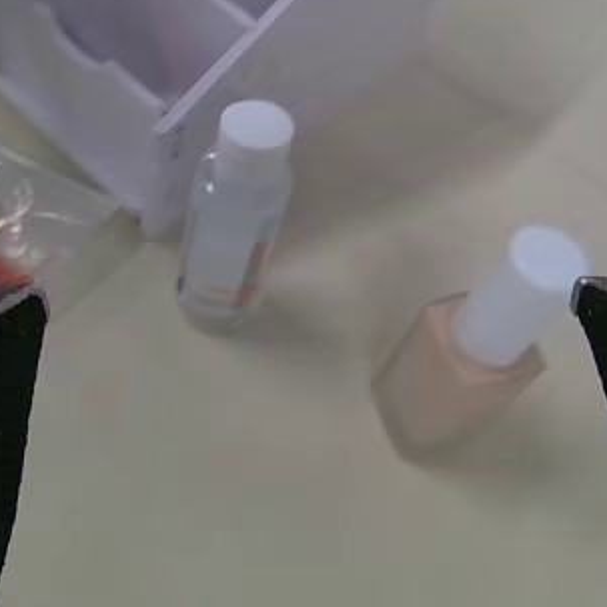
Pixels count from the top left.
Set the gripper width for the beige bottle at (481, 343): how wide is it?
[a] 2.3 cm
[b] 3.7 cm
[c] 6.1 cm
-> b
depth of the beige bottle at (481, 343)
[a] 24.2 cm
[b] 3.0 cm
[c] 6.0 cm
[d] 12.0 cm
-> a
